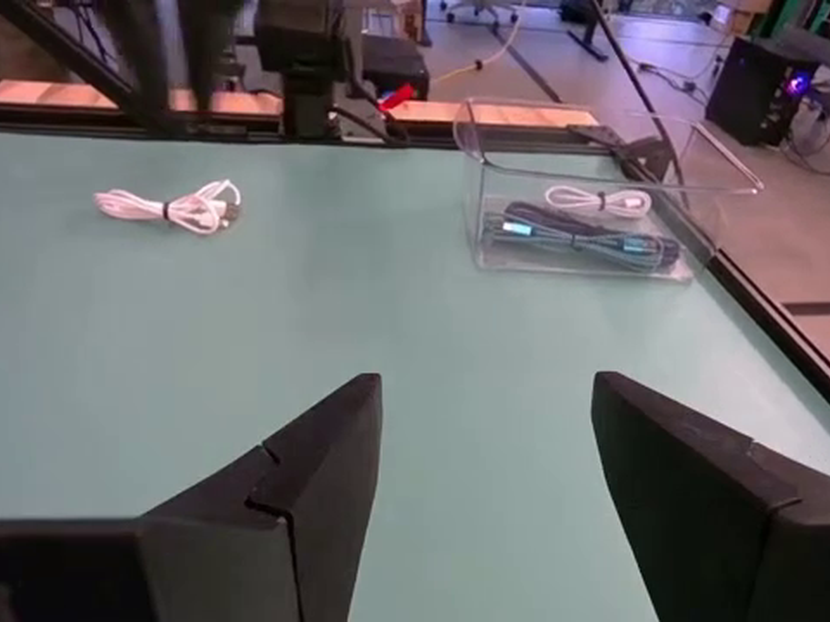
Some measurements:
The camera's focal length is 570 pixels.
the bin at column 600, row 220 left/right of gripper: right
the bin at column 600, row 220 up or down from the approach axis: down
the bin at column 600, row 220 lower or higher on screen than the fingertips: higher
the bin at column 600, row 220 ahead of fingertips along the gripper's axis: 35.5 centimetres
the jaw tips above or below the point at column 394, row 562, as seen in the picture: above
